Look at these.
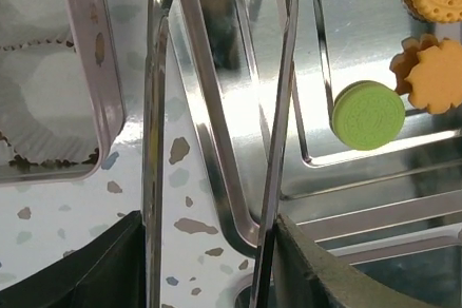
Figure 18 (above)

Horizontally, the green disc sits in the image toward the right.
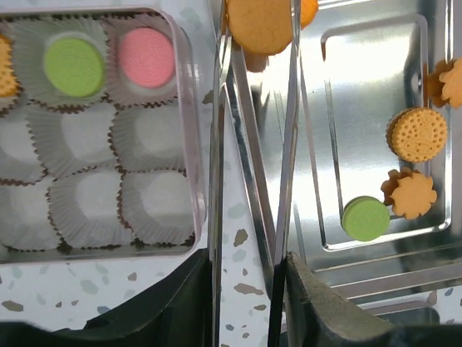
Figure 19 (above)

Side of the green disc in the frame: left.
